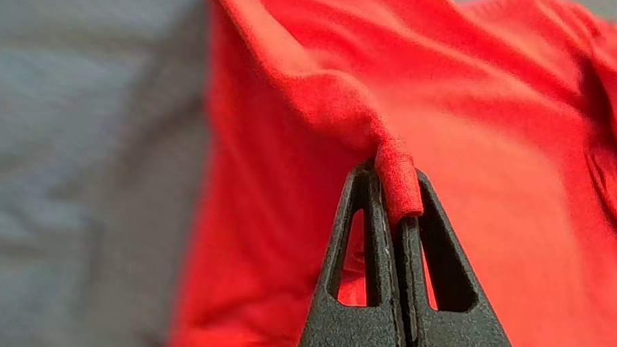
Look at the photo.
Taking depth into account, what's the distance between the red sleeve hem at (398,183) and pixel (227,152)? Answer: 118 mm
please estimate depth for the red sleeve hem at (398,183) Answer: 103 mm
Which is farther from the spot the photo was taken from, pixel (148,9) or pixel (485,95)? Answer: Pixel (485,95)
Need depth of pixel (117,224) from the camera. Answer: 180 mm
Which object, pixel (236,84) or pixel (538,63), has more distance to the camera? Answer: Pixel (538,63)
How far does the camera sit from pixel (227,152)? Answer: 206 mm
Tell me the distance from the viewpoint to pixel (117,66). Answer: 204 mm
